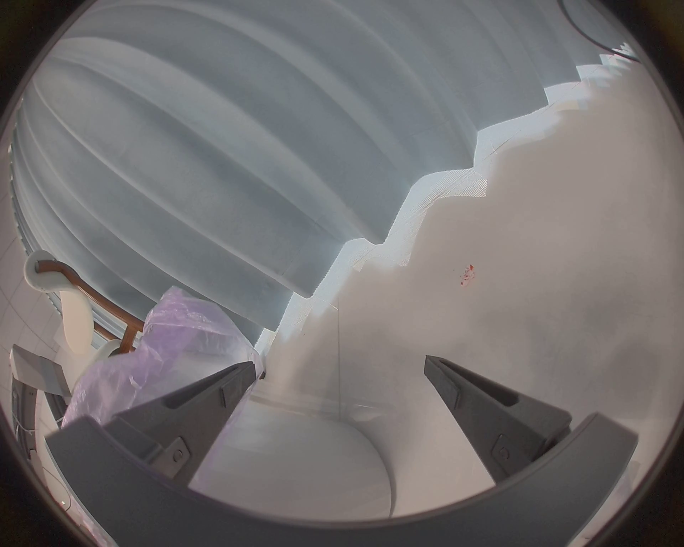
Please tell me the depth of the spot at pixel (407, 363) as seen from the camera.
21 cm
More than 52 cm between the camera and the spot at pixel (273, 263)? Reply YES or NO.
NO
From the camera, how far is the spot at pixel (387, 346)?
24 cm
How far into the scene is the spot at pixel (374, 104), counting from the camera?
24 cm
